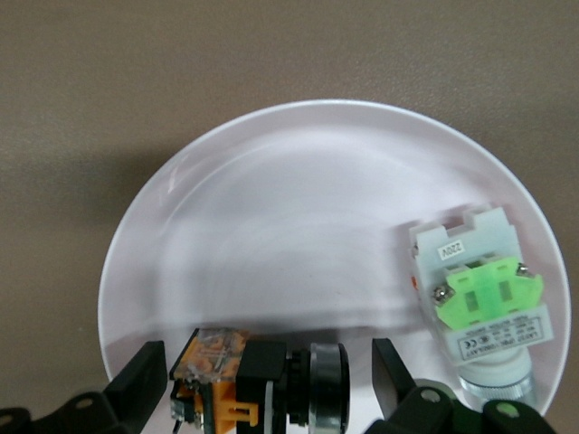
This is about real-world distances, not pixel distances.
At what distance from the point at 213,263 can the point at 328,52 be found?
0.317 ft

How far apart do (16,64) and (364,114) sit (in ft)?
0.453

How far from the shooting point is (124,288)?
0.142 metres

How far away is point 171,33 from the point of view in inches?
5.28

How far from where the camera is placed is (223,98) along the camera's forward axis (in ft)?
0.454

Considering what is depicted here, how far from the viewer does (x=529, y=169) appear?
13.9 centimetres

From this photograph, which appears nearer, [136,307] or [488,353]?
[488,353]

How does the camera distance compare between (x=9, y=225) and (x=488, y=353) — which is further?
(x=9, y=225)

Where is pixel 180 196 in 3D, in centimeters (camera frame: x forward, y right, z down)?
(13.7, -4.4, -0.9)

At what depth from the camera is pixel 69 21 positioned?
13.4cm

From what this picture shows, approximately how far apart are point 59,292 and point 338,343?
0.127m

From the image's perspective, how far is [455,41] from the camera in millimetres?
131

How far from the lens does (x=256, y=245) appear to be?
0.148 meters

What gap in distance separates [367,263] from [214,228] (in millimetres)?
66

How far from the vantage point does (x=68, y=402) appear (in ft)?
0.335

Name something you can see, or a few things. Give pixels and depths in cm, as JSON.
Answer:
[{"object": "orange switch", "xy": [258, 376], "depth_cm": 12.6}, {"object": "plate", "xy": [272, 235], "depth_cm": 14.6}, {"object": "green switch", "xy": [484, 312], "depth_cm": 12.0}]

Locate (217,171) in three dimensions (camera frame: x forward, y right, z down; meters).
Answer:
(0.137, -0.029, -0.018)

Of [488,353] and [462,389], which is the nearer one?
[488,353]
